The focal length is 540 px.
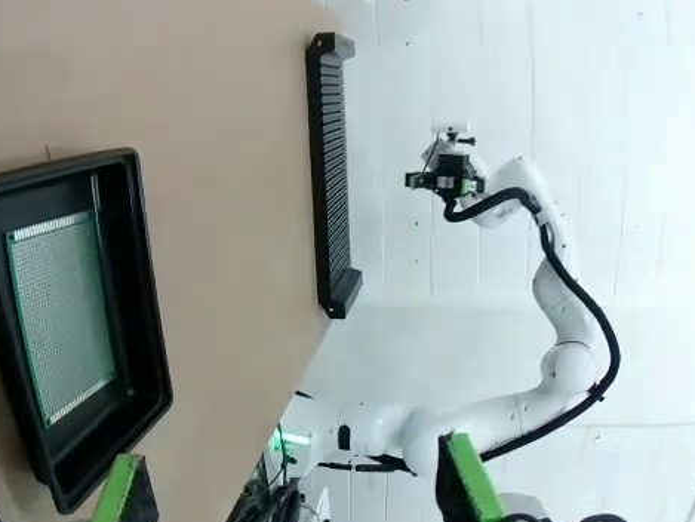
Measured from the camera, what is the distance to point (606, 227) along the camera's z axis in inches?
76.45

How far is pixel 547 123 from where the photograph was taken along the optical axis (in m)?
1.90

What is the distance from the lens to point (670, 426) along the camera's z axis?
2.06 meters

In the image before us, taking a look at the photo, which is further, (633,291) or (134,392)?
(633,291)

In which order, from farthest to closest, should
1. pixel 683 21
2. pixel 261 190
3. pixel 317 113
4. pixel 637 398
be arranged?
pixel 637 398
pixel 683 21
pixel 317 113
pixel 261 190

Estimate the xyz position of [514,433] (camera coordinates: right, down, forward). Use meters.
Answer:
(0.321, 0.322, 0.947)

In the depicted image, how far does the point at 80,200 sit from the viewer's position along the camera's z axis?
0.31 metres

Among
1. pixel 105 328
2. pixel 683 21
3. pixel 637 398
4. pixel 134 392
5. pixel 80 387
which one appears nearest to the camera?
pixel 80 387

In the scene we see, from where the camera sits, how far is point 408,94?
1956 millimetres

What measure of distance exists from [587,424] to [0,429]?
7.732 ft

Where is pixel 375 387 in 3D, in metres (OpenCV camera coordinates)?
(0.125, 0.545, 2.270)

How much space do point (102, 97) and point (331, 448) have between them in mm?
931

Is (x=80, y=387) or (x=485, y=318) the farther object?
(x=485, y=318)

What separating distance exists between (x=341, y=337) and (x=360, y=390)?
0.845 feet

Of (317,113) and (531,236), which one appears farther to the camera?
(531,236)

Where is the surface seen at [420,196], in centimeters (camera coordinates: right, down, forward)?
(28.1, -25.0, 205.3)

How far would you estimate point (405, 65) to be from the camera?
1.93 metres

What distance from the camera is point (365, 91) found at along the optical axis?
6.495 ft

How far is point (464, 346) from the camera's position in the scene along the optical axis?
2.15 metres

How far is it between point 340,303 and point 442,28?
1389 millimetres

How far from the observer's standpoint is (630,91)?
1.79 metres

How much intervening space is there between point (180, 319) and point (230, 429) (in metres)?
0.17

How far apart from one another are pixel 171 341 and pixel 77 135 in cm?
19.6
